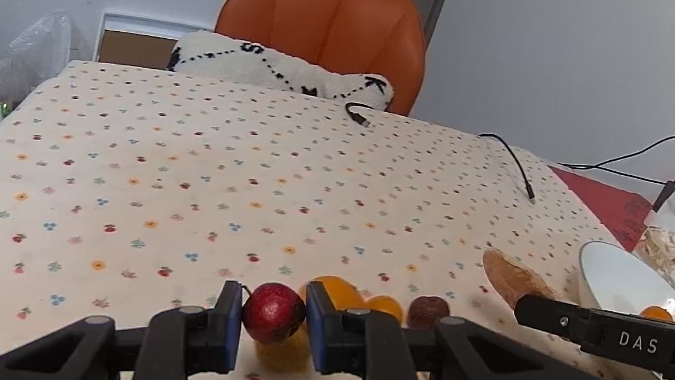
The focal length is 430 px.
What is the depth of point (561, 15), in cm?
105.0
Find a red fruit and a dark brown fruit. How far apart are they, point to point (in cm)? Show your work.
Red fruit: pixel (273, 310), depth: about 13.0 cm
Dark brown fruit: pixel (426, 310), depth: about 23.3 cm
Gap across the image: about 9.4 cm
Depth gap = 23.3 - 13.0 = 10.3 cm
Total distance = sqrt(gap across the image^2 + depth gap^2) = sqrt(9.4^2 + 10.3^2) = 13.9 cm
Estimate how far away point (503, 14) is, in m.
1.313
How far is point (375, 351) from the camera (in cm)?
8.4
